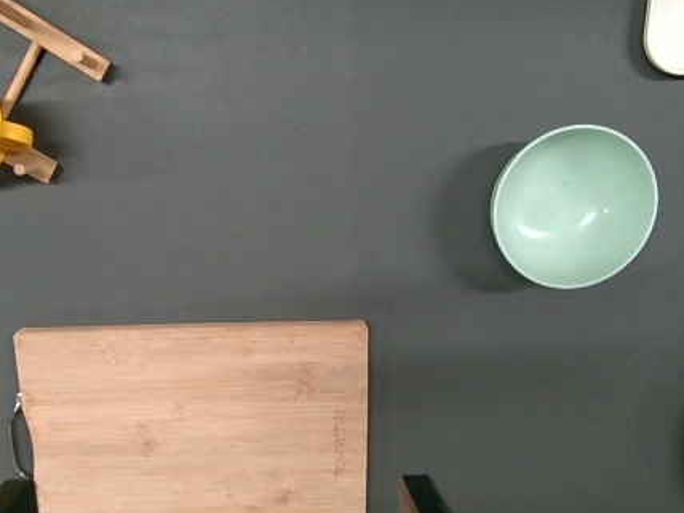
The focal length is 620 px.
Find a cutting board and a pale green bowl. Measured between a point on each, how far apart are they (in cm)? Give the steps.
Cutting board: at (186, 437), depth ≈ 59.6 cm
Pale green bowl: at (572, 205), depth ≈ 54.3 cm
Difference across the image ≈ 40.9 cm
Depth difference = 59.6 - 54.3 = 5.3 cm
Distance = √(difference across the image² + depth difference²) = √(40.9² + 5.3²) = 41.2 cm
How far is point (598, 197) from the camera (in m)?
0.533
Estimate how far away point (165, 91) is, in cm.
53.8
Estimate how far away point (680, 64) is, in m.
0.522
